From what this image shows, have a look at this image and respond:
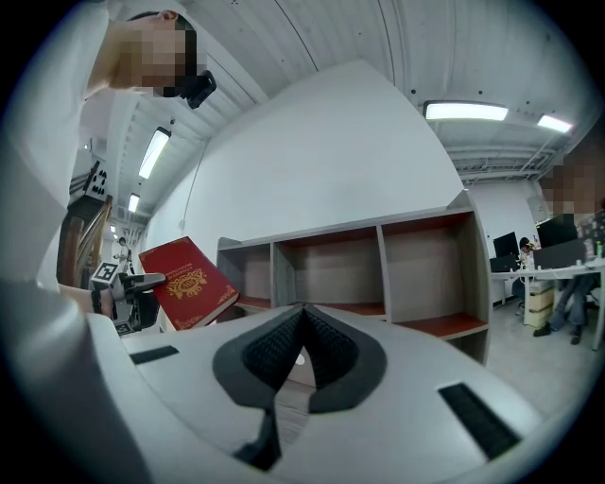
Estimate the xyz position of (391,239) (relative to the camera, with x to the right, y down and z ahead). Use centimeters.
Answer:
(26.1, 0.4, 38.4)

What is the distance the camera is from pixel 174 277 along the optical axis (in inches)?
10.90

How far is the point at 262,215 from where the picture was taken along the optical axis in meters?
0.651

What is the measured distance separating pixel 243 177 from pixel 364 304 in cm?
89.7

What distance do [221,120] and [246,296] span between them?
1922 mm

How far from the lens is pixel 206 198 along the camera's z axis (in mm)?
986

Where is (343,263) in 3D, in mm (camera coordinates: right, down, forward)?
(127, 79, 442)

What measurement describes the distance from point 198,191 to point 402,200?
153.1 centimetres

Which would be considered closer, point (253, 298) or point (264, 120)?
point (253, 298)

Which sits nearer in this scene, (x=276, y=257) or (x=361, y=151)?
(x=276, y=257)

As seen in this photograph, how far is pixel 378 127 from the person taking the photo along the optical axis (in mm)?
483

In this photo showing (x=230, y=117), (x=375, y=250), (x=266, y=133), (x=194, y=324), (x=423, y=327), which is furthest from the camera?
(x=230, y=117)

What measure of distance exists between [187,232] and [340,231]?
1.312m

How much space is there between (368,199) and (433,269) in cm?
29.6

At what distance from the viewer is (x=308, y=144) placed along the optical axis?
627mm

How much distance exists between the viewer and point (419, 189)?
38.0 cm

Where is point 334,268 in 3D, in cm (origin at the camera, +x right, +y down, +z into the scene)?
(9.9, 9.9, 45.2)

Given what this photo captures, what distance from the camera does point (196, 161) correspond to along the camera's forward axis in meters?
1.461

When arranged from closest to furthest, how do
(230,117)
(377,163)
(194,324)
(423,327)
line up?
1. (194,324)
2. (423,327)
3. (377,163)
4. (230,117)

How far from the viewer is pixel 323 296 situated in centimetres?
44.9

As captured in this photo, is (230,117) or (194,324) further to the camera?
(230,117)

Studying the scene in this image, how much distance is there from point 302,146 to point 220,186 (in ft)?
2.182

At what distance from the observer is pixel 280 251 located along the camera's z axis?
0.444m
